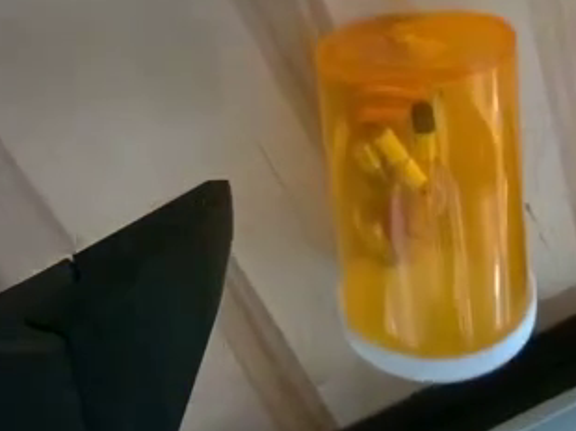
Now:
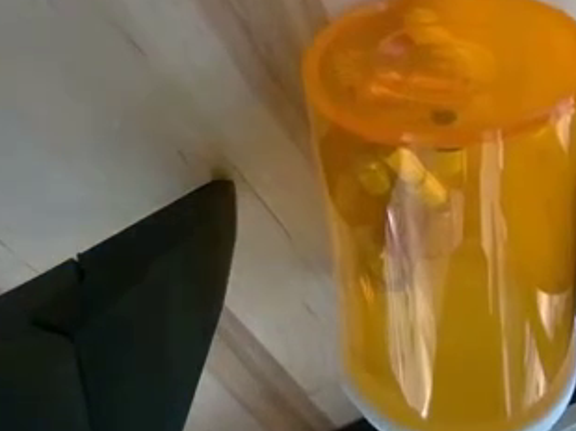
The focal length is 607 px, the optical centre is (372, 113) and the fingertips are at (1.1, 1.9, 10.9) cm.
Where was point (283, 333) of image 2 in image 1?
[295, 316]
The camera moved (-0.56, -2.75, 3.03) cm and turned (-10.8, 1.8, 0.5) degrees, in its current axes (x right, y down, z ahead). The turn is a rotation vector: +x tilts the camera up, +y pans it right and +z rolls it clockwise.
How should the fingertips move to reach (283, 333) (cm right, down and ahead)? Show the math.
In image 1: (295, 316)
Lens distortion: small
Without the rotation = (295, 316) rotated by (10.8, -1.8, -0.5) degrees = (280, 196)
Parallax in y = 196 - 333 = -137 px
Pixels from centre = 196 - 113 = 83 px
Depth = (focal length * move down - pixels from centre * move ahead) / parallax = (607 * (-2.75) - 83 * 3.03) / (-137) = (-1669.25 - 251.49) / (-137) = -1920.74 / (-137) = 14.0 cm
Right of the camera = (x - centre x) * depth / focal length = (283 - 372) * 14.0 / 607 = -2.1 cm
Down from the camera = (y - centre y) * depth / focal length = (333 - 113) * 14.0 / 607 = 5.1 cm
From the fingertips = (right, down, depth) - fingertips = (-2.1, 5.1, 14.0) - (1.1, 1.9, 10.9) = (-3.2, 3.2, 3.1) cm
Would the fingertips close on that exact spot? no
